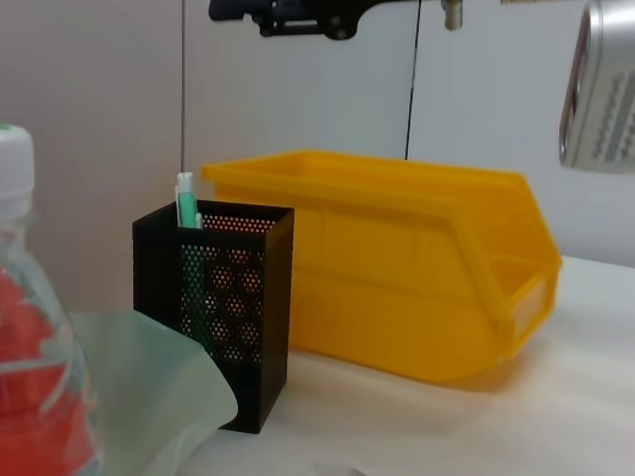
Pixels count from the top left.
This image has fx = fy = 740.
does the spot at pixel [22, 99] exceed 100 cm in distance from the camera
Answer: No.
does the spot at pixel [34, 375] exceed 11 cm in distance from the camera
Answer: Yes.
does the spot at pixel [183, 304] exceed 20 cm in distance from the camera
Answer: Yes.
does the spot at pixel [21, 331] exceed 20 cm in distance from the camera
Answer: No.
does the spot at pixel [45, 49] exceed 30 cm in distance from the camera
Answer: Yes.
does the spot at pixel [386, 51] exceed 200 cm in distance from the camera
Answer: No.
